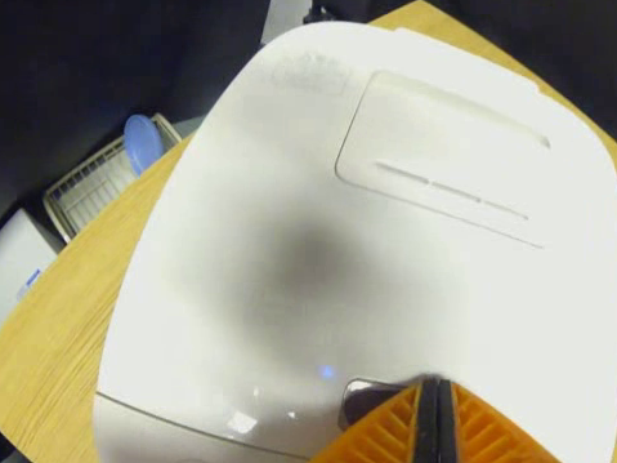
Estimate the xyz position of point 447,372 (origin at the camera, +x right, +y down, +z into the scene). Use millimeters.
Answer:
(52, 63, 146)

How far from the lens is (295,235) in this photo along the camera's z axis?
16.7cm

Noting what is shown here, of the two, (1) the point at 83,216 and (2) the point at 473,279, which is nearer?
(2) the point at 473,279

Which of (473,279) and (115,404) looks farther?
(473,279)

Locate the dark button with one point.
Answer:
(367, 399)

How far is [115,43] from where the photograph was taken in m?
0.673

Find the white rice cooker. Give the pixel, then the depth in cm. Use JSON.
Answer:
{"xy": [366, 256], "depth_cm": 16.8}

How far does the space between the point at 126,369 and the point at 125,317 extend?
0.066 ft

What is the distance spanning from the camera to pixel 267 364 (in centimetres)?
14.1

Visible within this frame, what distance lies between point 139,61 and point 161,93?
192 mm

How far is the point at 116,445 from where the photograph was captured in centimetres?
11.4

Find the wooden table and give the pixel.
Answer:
[57, 360]

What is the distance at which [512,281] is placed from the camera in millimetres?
165

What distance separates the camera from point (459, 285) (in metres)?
0.164

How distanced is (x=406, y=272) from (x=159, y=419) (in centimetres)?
11.7

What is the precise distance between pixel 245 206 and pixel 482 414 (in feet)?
0.405

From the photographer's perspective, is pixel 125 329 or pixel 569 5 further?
pixel 569 5

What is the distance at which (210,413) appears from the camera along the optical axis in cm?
12.7

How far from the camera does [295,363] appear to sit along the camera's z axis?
0.143 m

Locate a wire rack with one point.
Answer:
(95, 187)

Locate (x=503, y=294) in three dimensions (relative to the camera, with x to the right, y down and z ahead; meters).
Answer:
(0.083, 0.032, 0.162)
